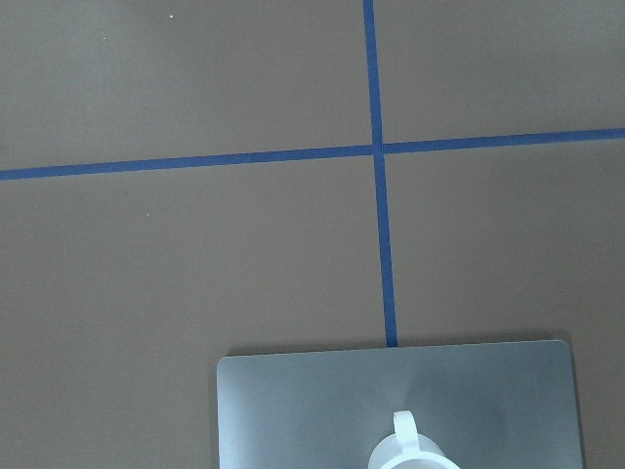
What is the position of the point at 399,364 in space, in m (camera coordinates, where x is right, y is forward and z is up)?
(0.075, 0.392, -0.111)

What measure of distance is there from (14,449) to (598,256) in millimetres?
553

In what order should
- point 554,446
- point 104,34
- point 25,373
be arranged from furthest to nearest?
point 104,34 → point 25,373 → point 554,446

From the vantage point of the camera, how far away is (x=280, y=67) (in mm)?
437

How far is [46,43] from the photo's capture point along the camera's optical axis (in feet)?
1.489

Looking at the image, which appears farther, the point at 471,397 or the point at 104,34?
the point at 104,34

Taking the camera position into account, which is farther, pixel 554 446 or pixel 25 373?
pixel 25 373

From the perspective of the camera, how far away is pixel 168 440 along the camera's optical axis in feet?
1.322

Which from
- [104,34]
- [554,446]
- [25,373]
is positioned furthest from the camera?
[104,34]

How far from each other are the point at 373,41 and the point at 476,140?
136 millimetres

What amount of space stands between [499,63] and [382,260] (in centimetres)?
21.5

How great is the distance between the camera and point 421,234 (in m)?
0.413

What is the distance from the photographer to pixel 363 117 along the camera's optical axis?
42.8 centimetres

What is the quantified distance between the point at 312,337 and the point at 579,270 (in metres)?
0.244

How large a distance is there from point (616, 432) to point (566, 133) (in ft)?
0.868

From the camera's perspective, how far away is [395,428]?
1.262ft

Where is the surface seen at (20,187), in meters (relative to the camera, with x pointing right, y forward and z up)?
(-0.284, 0.439, 0.048)

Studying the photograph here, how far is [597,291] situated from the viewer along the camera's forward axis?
0.397 m

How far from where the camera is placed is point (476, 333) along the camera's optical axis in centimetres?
40.1

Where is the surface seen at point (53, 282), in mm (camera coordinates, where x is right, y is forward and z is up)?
(-244, 426, -44)

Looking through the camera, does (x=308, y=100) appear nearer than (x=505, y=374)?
No

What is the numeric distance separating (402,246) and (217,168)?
18.9 centimetres

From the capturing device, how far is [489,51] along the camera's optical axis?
1.400ft
